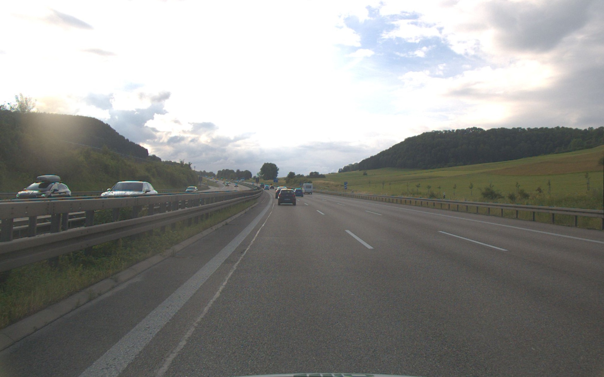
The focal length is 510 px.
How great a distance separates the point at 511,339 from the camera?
516cm

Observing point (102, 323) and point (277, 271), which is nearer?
point (102, 323)

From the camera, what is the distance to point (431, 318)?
6008mm

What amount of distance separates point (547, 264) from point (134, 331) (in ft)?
28.9

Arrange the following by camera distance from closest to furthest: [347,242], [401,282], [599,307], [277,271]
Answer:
[599,307] < [401,282] < [277,271] < [347,242]

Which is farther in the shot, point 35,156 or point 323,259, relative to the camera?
point 35,156

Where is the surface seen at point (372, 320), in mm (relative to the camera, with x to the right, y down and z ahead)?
(763, 1498, 5892)

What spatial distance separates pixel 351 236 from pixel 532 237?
5868 millimetres

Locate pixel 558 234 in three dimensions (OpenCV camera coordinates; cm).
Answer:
(874, 163, 1765)

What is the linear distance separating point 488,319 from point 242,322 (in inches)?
113

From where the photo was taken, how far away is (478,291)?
766cm

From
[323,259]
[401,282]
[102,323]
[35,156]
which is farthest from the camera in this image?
[35,156]

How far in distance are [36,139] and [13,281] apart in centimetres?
6068

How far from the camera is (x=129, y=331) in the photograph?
5.31 m

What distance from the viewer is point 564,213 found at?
27.2 meters

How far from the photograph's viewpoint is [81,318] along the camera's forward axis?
5.87 m

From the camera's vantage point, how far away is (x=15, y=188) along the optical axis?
158 feet

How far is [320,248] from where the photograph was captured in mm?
13065

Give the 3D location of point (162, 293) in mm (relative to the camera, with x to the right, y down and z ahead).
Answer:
(-2049, 1468, 7198)

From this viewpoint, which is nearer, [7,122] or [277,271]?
[277,271]

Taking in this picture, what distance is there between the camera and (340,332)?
17.8 ft

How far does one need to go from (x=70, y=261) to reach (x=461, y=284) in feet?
21.4

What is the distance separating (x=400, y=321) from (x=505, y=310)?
155cm
